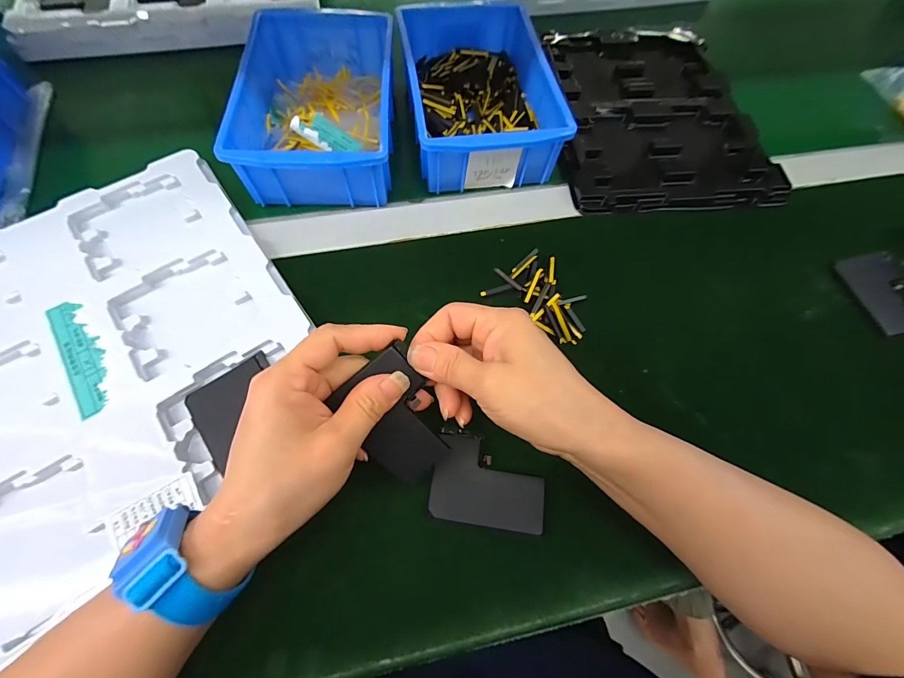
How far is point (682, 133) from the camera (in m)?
0.413
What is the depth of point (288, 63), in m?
0.330
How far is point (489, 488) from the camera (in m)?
0.260
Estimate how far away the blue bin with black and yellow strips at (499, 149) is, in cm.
38.8
